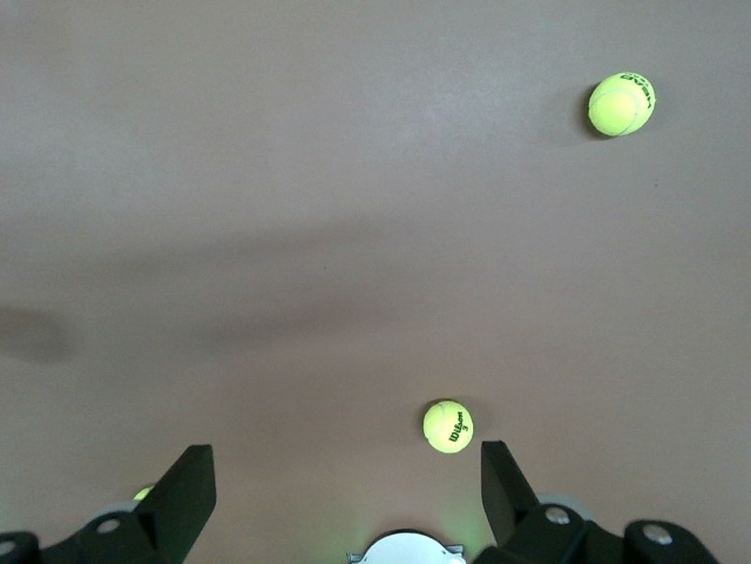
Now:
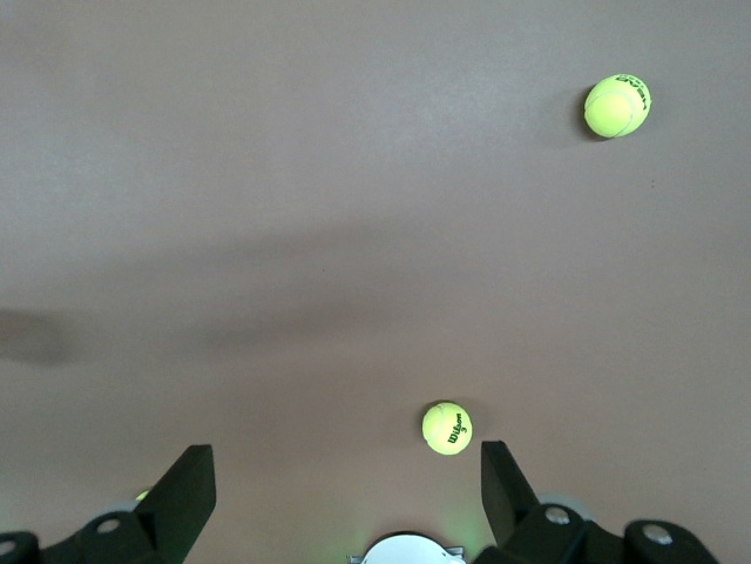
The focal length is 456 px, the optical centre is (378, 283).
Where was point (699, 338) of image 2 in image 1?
[701, 338]
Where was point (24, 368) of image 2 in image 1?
[24, 364]
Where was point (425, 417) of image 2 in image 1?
[426, 415]
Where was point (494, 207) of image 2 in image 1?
[497, 205]
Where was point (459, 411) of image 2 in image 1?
[460, 410]
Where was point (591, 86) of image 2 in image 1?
[596, 84]
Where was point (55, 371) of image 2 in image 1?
[56, 368]
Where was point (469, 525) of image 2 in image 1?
[470, 524]
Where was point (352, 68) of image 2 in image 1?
[355, 65]
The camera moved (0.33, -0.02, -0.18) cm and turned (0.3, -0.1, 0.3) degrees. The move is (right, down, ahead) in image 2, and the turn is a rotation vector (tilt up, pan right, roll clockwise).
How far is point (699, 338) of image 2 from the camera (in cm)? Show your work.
Same point in image 1: (701, 338)
Lens distortion: small
Corrected for the turn = (701, 338) rotated by (-0.3, 0.1, -0.3) degrees = (703, 339)
Parallax in x = 703 − 699 = 4 px, too small to triangulate
Depth by eye ≈ 61.3 cm
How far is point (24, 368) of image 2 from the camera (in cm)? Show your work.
Same point in image 1: (24, 364)
Lens distortion: small
Corrected for the turn = (24, 364) rotated by (-0.3, 0.1, -0.3) degrees = (25, 368)
Parallax in x = 25 − 24 = 1 px, too small to triangulate
Depth by eye ≈ 65.5 cm
